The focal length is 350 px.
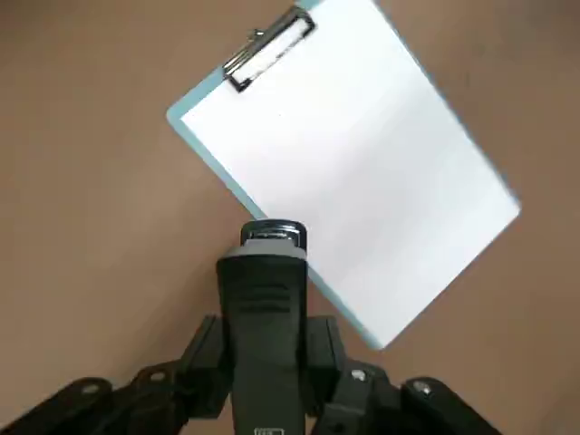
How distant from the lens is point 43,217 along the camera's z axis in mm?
293

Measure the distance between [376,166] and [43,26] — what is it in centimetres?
30.9

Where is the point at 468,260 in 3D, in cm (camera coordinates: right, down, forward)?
(18.6, 4.2, 37.0)

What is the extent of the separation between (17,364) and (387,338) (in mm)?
337

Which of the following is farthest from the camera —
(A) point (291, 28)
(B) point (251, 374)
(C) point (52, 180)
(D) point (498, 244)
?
(D) point (498, 244)

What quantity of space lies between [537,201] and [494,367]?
0.190 metres

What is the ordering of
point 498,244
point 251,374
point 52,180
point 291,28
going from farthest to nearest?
point 498,244
point 291,28
point 52,180
point 251,374

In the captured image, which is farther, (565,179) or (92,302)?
(565,179)

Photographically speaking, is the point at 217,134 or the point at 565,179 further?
the point at 565,179

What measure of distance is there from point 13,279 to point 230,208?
0.623ft

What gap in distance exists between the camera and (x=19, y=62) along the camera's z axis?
28.2 centimetres

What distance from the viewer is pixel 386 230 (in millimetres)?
349

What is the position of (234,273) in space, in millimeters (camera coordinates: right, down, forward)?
(-18, 16, 111)

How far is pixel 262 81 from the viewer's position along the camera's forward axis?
1.035 feet

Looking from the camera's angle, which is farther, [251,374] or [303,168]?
[303,168]

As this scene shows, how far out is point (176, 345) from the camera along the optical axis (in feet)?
1.051

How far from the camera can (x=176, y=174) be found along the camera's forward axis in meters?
0.310

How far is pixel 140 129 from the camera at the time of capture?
11.89 inches

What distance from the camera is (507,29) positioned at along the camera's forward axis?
1.187ft

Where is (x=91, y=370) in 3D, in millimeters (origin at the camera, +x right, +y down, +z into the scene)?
(-179, 132, 308)

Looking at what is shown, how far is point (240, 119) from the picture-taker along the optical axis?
1.033 feet

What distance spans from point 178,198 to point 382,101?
21.4cm

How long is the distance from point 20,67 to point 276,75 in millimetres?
209
